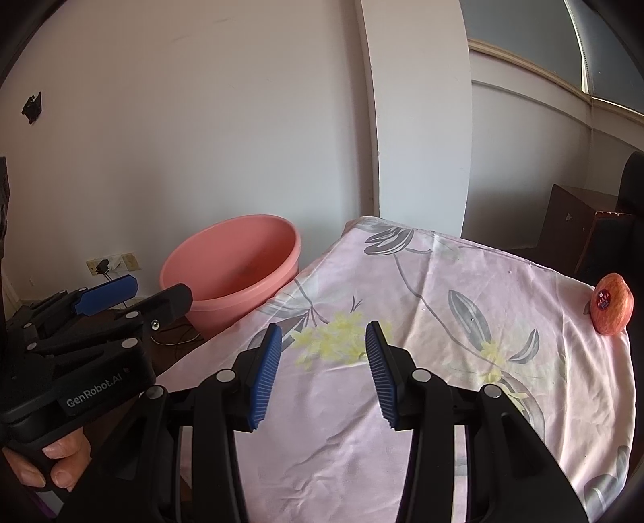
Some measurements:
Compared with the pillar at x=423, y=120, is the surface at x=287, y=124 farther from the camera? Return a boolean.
True

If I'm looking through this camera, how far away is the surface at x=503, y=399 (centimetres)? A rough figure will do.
Roughly 5 centimetres

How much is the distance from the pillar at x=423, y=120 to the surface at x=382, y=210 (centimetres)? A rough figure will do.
Roughly 27 centimetres

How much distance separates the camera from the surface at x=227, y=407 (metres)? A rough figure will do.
Roughly 0.06 metres

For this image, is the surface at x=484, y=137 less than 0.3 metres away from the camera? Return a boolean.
False

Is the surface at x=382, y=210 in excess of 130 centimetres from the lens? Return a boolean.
False

